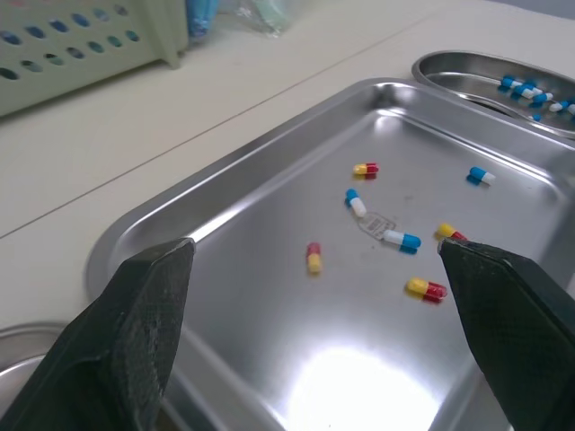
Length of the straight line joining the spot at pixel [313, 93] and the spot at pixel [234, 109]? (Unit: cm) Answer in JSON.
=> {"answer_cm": 8.0}
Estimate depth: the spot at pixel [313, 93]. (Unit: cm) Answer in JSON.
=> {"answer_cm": 34.4}
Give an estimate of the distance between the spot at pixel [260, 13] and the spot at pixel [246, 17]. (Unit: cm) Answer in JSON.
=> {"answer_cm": 3.0}
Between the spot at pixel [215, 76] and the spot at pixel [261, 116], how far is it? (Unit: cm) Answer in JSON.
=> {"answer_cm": 9.2}
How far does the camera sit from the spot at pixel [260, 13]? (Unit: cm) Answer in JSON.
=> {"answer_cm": 44.1}
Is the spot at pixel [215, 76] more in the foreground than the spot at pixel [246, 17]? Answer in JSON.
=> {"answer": true}
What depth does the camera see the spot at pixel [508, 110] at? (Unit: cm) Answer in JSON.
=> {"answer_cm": 32.4}
